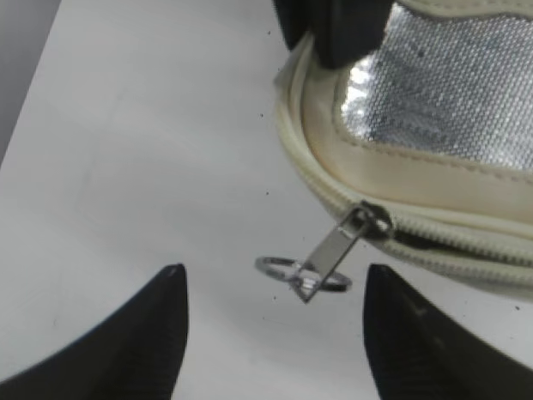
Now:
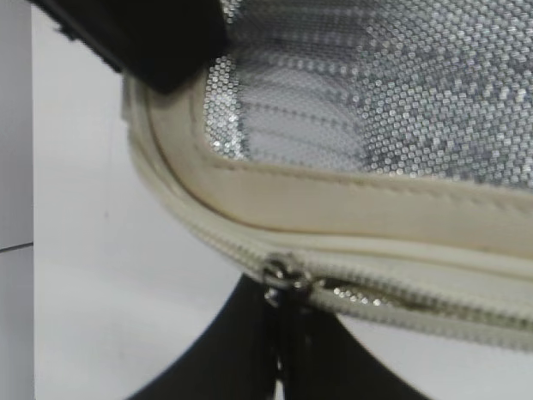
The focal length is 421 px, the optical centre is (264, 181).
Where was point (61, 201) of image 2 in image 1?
[42, 153]
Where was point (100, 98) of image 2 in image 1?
[121, 69]
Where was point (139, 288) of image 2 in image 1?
[99, 257]
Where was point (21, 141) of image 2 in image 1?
[18, 85]
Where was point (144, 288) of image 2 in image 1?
[105, 258]
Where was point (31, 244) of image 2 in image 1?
out of view
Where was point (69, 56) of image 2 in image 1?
[101, 22]
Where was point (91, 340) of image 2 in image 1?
[26, 299]
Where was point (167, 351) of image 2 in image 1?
hidden
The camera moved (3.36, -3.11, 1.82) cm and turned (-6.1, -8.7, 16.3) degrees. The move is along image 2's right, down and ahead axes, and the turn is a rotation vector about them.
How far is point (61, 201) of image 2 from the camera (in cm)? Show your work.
Same point in image 1: (42, 153)
Lens distortion: small
Corrected for the turn = (42, 153) rotated by (6.1, 8.7, -16.3) degrees = (112, 163)
Disparity in x = 112 - 61 = 51 px
Pixels from centre = 112 - 264 = -152 px
Depth = (focal length * move right - pixels from centre * move ahead) / disparity = (421 * 3.36 - (-152) * 1.82) / 51 = (1414.56 - (-276.64)) / 51 = 1691.2 / 51 = 33.2 cm
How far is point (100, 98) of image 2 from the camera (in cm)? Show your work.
Same point in image 1: (121, 69)
Lens distortion: small
Corrected for the turn = (121, 69) rotated by (6.1, 8.7, -16.3) degrees = (154, 62)
Disparity in x = 154 - 100 = 54 px
Pixels from centre = 154 - 264 = -110 px
Depth = (focal length * move right - pixels from centre * move ahead) / disparity = (421 * 3.36 - (-110) * 1.82) / 54 = (1414.56 - (-200.2)) / 54 = 1614.76 / 54 = 29.9 cm
